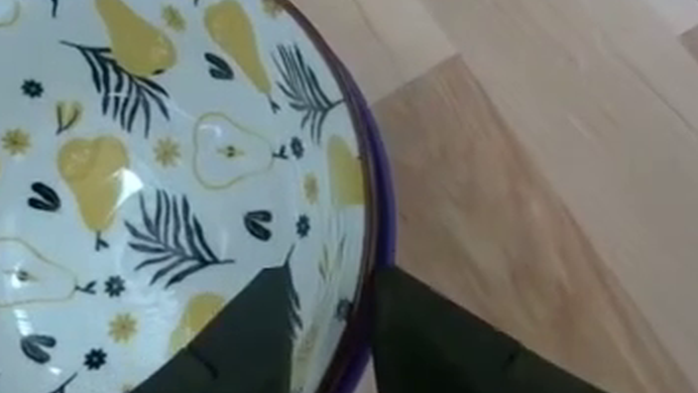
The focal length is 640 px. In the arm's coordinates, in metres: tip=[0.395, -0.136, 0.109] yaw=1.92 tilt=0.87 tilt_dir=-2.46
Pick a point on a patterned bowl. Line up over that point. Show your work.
Patterned bowl: at (116, 159)
Spot straight below the gripper: (335, 299)
Offset right in the image ≈ -0.065 m
Offset up in the image ≈ 0.051 m
Image right, in the arm's axes = (cos(yaw), sin(yaw)) = (cos(1.92), sin(1.92)) = (-0.342, 0.940)
Image up, in the arm's axes = (-sin(yaw), cos(yaw)) = (-0.940, -0.342)
Move = offset right × image right + offset up × image up = -0.065 × (-0.342, 0.940) + 0.051 × (-0.940, -0.342) = (-0.026, -0.079) m
Goal = tip + move = (0.395, -0.136) + (-0.026, -0.079) = (0.369, -0.215) m
Length of the move = √((-0.026)² + (-0.079)²) = 0.083 m
Lined up to begin with (within 0.02 m)? 0.083 ≥ 0.02, so no
